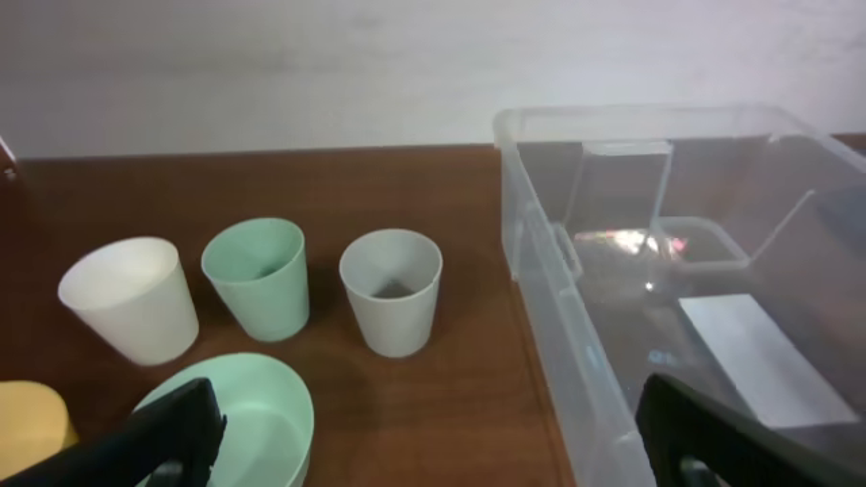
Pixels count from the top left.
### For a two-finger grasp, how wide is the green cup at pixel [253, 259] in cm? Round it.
7

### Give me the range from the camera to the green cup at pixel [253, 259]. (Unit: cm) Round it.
38

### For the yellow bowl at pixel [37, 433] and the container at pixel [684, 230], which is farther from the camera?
container

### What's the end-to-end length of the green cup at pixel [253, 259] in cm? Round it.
10

